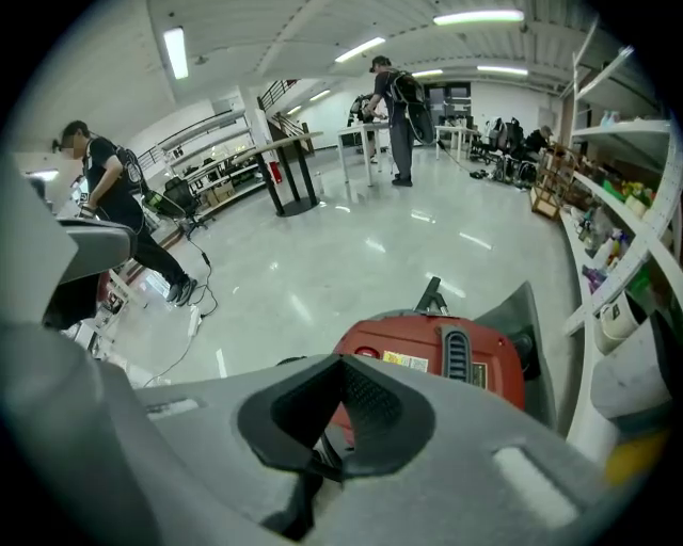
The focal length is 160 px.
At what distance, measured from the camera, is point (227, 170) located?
256.3 cm

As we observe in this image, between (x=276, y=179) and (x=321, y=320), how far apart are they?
376.6 cm

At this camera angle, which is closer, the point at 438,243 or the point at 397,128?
the point at 438,243

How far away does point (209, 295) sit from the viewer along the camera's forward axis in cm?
103.1

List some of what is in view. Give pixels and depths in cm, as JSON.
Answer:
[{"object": "small oval red button", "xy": [366, 350], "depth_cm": 20.0}]

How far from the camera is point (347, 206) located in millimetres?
1578

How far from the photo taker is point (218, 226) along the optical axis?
2.14 metres

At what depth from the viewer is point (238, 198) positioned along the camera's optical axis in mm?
3255

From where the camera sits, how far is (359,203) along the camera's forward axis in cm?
158.1

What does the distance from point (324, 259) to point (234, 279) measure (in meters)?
0.73

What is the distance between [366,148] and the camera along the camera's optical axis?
1.58m

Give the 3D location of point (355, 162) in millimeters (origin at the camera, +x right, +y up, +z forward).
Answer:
(316, 2685, 3427)

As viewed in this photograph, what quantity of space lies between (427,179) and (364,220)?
1.40 metres

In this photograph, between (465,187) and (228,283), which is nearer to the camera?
(228,283)

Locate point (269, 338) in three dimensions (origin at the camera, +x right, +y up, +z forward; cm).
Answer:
(-35.7, -31.5, 71.6)

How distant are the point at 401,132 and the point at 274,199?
1.57 meters

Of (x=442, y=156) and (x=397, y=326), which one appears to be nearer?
(x=397, y=326)

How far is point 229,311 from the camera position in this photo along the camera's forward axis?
883 mm
